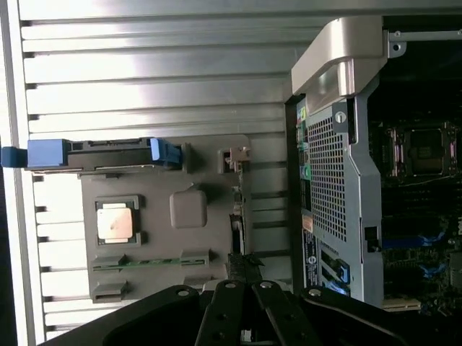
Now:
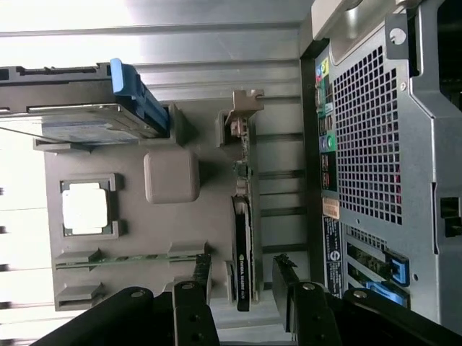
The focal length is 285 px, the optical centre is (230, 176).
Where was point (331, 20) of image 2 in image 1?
[305, 85]
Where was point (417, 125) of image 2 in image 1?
[352, 177]
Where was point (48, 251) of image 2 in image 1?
[84, 256]
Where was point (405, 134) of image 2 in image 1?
[347, 181]
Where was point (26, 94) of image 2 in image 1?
[94, 158]
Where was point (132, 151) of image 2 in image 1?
[152, 178]
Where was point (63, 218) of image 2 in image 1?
[98, 230]
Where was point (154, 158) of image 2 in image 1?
[176, 198]
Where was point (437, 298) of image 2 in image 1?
[362, 291]
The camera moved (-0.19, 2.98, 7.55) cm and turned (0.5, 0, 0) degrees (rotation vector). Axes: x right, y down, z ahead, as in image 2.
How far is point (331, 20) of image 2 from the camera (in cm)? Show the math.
In image 1: (305, 85)
Lens distortion: small
Without the rotation = (305, 85) rotated by (-0.5, 0, 0) degrees = (305, 88)
Shift in y = 88 - 20 = 68 px
Pixels from centre = 88 - 176 = -88 px
Depth = (focal length * move down - pixels from centre * move ahead) / shift = (285 * 2.98 - (-88) * 7.55) / 68 = (849.3 - (-664.4)) / 68 = 1513.7 / 68 = 22.3 cm
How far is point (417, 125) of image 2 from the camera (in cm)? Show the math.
In image 1: (352, 177)
Lens distortion: small
Without the rotation = (352, 177) rotated by (-0.5, 0, 0) degrees = (352, 179)
Shift in x = 352 - 417 = -65 px
Pixels from centre = 352 - 230 = 122 px
Depth = (focal length * move right - pixels from centre * move ahead) / shift = (285 * (-0.19) - 122 * 7.55) / (-65) = (-54.15 - 921.1) / (-65) = -975.25 / (-65) = 15.0 cm
